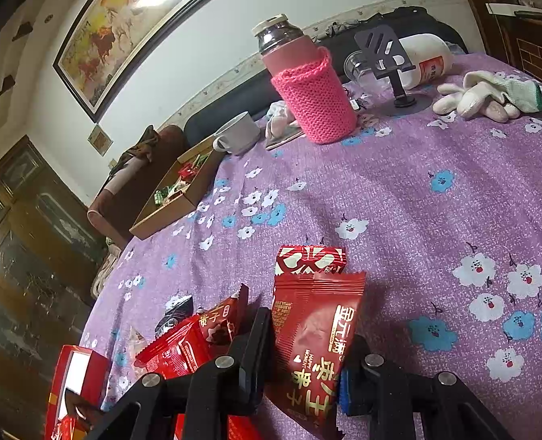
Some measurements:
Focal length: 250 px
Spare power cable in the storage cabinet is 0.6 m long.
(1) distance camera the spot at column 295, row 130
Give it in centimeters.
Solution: ~39.6 centimeters
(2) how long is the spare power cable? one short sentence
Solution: The spare power cable is 0.6 m long.
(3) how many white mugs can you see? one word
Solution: One
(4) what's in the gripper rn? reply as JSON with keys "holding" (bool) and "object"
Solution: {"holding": true, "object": "shiny red and brown packet"}
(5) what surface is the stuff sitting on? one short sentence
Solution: It's on a table covered with a purple floral cloth.
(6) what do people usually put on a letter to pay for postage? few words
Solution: A postage stamp
